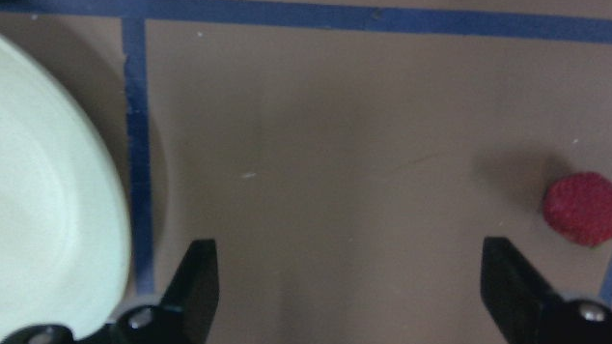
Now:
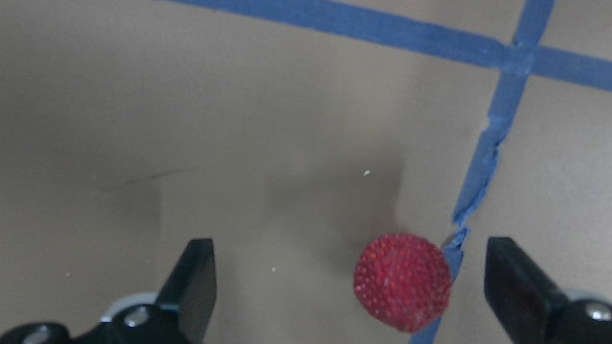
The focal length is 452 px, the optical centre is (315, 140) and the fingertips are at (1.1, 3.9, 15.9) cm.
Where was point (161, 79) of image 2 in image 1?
[426, 91]
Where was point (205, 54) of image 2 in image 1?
[458, 68]
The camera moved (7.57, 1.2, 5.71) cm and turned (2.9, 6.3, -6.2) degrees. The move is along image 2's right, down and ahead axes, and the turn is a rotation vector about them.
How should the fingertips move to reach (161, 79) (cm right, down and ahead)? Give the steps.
Same point in image 1: (426, 91)
Lens distortion: small
Without the rotation = (426, 91) rotated by (-2.9, -6.3, 6.2) degrees = (378, 124)
Parallax in x = 378 - 161 = 217 px
Pixels from centre = 378 - 315 = 63 px
Depth = (focal length · move right - pixels from centre · move ahead) / parallax = (452 · 7.57 - 63 · 5.71) / 217 = (3421.64 - 359.73) / 217 = 3061.91 / 217 = 14.1 cm
Right of the camera = (x - centre x) · depth / focal length = (161 - 315) · 14.1 / 452 = -4.8 cm
Down from the camera = (y - centre y) · depth / focal length = (79 - 140) · 14.1 / 452 = -1.9 cm
From the fingertips = (right, down, depth) - fingertips = (-4.8, -1.9, 14.1) - (1.1, 3.9, 15.9) = (-5.9, -5.8, -1.8) cm
Between the fingers? no
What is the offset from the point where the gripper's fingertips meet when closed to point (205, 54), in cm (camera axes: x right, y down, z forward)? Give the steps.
Same point in image 1: (458, 68)
Lens distortion: small
Without the rotation = (458, 68) rotated by (-2.9, -6.3, 6.2) degrees = (410, 106)
Parallax in x = 410 - 205 = 205 px
Pixels from centre = 410 - 315 = 95 px
Depth = (focal length · move right - pixels from centre · move ahead) / parallax = (452 · 7.57 - 95 · 5.71) / 205 = (3421.64 - 542.45) / 205 = 2879.19 / 205 = 14.0 cm
Right of the camera = (x - centre x) · depth / focal length = (205 - 315) · 14.0 / 452 = -3.4 cm
Down from the camera = (y - centre y) · depth / focal length = (54 - 140) · 14.0 / 452 = -2.7 cm
From the fingertips = (right, down, depth) - fingertips = (-3.4, -2.7, 14.0) - (1.1, 3.9, 15.9) = (-4.5, -6.6, -1.9) cm
Between the fingers? no
